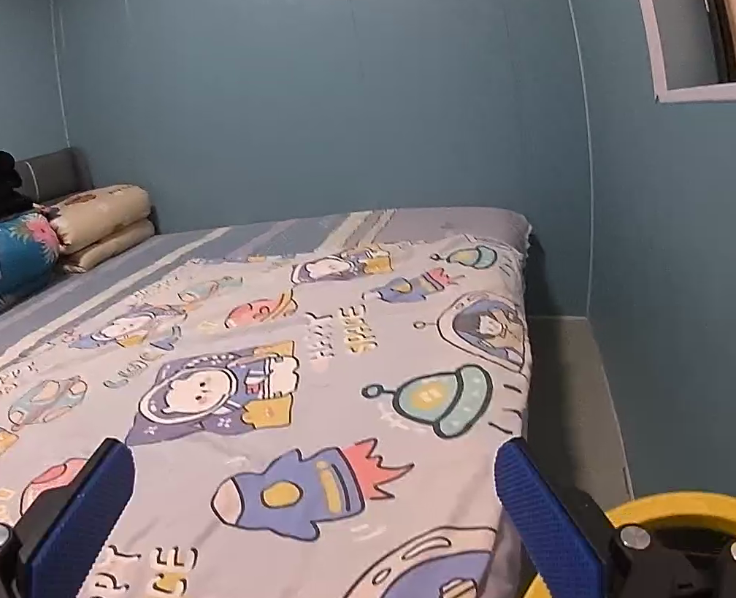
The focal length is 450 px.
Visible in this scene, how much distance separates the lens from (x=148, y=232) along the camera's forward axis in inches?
83.05

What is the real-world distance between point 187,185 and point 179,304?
1257mm

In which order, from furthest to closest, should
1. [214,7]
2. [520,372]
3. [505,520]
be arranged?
[214,7]
[520,372]
[505,520]

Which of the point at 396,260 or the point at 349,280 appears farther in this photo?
the point at 396,260

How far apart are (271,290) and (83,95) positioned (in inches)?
82.73

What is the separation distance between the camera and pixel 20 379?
75.7 cm

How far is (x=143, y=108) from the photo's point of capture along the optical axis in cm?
198.4

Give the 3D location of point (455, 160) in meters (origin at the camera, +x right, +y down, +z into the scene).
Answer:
(0.355, -0.546, 1.696)

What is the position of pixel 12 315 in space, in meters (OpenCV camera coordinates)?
(-1.240, 0.049, 1.210)

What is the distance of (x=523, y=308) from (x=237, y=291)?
0.678 metres

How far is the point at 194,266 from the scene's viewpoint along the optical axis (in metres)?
1.395

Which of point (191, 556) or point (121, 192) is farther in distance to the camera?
point (121, 192)

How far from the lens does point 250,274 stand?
122.4cm

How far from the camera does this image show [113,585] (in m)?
0.307

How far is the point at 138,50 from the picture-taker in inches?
73.27

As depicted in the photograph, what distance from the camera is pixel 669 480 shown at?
2.224 feet

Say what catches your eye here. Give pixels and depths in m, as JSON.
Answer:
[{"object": "cartoon bedspread", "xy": [243, 365], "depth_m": 0.719}]

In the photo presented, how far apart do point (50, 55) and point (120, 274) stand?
1.819m
